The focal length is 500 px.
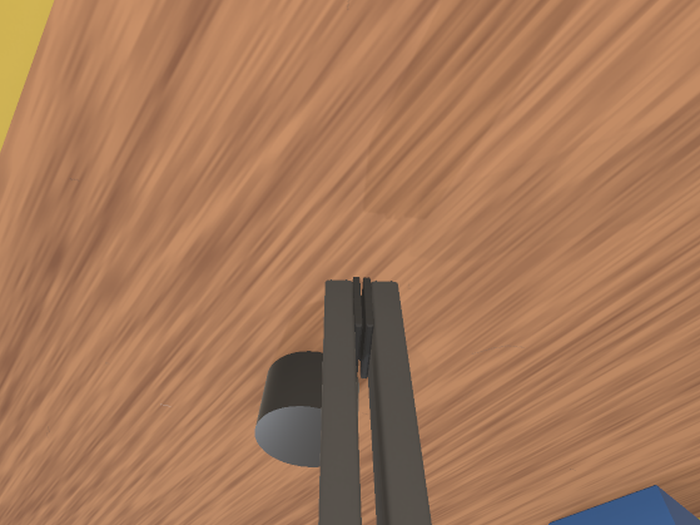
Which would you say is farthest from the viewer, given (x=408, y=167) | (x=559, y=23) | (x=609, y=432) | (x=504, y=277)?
(x=609, y=432)

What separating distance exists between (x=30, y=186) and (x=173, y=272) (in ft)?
0.163

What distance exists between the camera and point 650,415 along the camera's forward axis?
0.659 ft

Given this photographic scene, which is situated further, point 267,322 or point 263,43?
point 267,322

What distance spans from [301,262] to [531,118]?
0.080 meters

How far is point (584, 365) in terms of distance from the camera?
0.608ft

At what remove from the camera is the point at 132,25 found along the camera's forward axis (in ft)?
0.394

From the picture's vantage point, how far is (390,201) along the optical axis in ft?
0.482

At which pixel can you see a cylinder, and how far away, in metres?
(293, 410), 0.169 metres

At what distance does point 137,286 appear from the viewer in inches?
6.75

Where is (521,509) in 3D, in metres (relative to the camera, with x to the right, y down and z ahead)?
(0.084, 0.121, 0.249)

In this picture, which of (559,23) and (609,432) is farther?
(609,432)

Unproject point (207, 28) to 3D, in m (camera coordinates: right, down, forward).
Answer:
(-0.035, -0.057, 0.120)

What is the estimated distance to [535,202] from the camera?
14.5cm

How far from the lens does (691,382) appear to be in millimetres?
189

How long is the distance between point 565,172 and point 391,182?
0.158 feet

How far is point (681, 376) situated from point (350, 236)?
13.6 cm

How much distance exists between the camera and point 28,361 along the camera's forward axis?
199 mm
